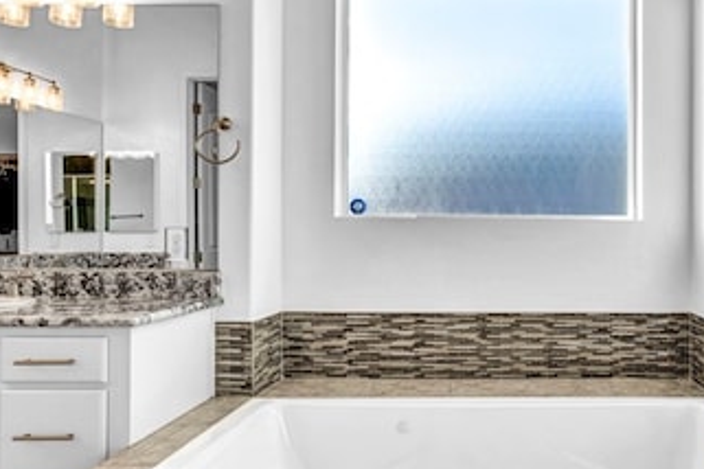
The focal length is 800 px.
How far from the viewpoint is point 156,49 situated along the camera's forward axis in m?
2.94

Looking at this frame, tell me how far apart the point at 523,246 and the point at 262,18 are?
1268 mm

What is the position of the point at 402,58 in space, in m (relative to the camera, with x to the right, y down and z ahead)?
(0.21, -0.70, 3.15)

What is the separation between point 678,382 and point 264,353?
153 cm

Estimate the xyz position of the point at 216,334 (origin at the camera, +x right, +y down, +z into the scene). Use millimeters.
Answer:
(-457, 347, 2877)

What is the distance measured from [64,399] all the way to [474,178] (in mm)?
1597

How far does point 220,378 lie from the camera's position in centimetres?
288

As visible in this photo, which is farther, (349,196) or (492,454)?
(349,196)

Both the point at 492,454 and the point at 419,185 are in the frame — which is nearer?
the point at 492,454

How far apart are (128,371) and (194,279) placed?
23.3 inches

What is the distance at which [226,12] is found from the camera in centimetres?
288

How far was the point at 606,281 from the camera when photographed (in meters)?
2.95

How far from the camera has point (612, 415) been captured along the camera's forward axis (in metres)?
2.47

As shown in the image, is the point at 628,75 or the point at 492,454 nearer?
the point at 492,454

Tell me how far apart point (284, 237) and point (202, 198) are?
376 mm

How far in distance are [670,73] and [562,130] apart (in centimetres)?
47

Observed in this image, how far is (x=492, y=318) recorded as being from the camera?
3010mm

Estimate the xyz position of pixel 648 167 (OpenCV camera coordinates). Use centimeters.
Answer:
(113, -26, 291)

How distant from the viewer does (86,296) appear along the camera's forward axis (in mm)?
3008

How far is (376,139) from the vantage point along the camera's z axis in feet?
10.3

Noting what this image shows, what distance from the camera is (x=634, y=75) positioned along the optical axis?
2969 millimetres
